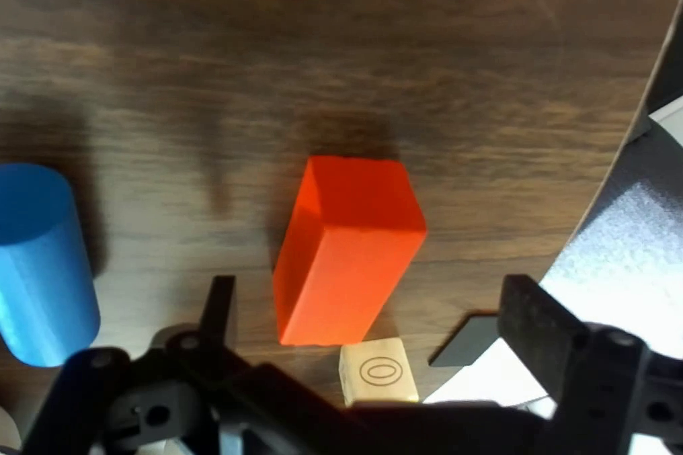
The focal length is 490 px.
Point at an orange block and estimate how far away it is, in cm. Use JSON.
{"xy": [350, 285], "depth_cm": 13.9}
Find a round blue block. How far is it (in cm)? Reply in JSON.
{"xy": [23, 265], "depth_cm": 11.9}
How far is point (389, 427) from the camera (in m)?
0.09
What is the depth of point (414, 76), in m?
0.13
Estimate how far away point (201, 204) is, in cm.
15.2
